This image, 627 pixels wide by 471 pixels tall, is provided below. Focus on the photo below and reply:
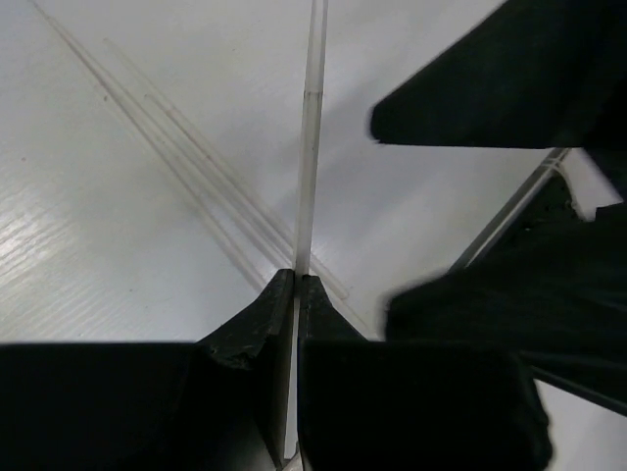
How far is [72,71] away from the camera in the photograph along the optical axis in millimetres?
211

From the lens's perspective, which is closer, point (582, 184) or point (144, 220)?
point (144, 220)

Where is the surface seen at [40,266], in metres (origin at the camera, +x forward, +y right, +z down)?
(0.208, -0.149, 0.015)

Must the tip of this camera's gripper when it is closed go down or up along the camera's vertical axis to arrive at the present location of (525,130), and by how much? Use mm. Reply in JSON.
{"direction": "up", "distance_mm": 55}

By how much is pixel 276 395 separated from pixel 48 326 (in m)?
0.19

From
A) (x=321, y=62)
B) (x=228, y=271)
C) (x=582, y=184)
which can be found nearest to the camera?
(x=228, y=271)

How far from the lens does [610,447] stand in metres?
0.55

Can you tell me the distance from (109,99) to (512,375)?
0.820 ft

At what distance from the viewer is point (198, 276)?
251 mm

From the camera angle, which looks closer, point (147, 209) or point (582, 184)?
point (147, 209)

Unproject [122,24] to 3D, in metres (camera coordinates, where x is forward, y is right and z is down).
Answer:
(0.223, -0.112, -0.126)

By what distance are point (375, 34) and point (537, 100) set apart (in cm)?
22.5

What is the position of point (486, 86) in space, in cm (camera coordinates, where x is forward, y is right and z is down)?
(12.4, 5.6, -4.9)

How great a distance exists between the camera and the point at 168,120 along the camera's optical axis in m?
0.24

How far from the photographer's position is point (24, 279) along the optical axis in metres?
0.20

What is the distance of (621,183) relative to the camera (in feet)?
0.41

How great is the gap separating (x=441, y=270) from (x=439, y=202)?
63 mm

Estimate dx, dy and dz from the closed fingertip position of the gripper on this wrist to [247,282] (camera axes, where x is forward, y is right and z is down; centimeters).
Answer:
(11.8, -4.0, 1.3)

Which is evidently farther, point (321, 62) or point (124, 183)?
point (321, 62)

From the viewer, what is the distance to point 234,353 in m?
0.07

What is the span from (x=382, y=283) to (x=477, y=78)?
0.731ft

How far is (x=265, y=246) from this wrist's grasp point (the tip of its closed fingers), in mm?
127

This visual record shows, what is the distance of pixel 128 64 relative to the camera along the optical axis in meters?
0.23

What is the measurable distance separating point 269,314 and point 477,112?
3.81 inches

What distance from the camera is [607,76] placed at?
0.395 feet

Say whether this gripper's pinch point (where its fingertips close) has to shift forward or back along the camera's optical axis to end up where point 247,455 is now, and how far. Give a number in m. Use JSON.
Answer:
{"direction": "back", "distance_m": 0.083}

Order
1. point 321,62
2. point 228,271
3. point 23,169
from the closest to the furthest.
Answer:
point 23,169
point 228,271
point 321,62
